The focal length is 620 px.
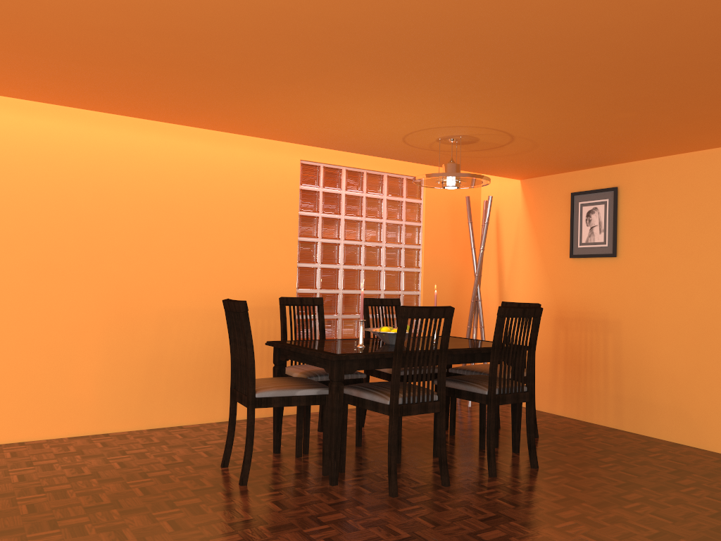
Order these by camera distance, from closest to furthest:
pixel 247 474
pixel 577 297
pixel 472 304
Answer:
pixel 247 474 < pixel 577 297 < pixel 472 304

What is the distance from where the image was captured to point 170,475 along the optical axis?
282cm

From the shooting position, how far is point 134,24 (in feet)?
6.68

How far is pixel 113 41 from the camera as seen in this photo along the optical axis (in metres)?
2.19

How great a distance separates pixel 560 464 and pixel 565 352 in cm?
134

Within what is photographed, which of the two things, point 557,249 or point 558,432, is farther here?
point 557,249

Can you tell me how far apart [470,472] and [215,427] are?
1.60 meters

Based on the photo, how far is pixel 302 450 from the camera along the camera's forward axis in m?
3.30

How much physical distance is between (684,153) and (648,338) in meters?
1.13

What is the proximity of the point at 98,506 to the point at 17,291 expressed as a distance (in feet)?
4.73

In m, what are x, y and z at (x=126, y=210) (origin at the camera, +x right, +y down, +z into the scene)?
(-1.35, -0.34, 3.61)

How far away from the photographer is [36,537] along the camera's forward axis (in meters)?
2.11

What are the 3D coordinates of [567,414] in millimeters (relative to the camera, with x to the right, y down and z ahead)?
(1438, 1002, 4344)

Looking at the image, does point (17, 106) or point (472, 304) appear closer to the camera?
point (17, 106)

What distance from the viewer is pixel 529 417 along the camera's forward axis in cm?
310

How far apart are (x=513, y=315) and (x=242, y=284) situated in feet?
5.93

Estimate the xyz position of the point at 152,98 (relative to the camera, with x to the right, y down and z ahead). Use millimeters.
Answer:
(-960, -791, 2880)

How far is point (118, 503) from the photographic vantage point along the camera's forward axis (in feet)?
8.05

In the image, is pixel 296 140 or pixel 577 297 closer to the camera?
pixel 296 140

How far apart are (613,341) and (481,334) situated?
0.98 metres

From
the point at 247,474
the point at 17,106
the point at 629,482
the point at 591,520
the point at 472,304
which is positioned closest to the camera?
the point at 591,520

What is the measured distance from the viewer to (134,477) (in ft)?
9.09

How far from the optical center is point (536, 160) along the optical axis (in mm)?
4045
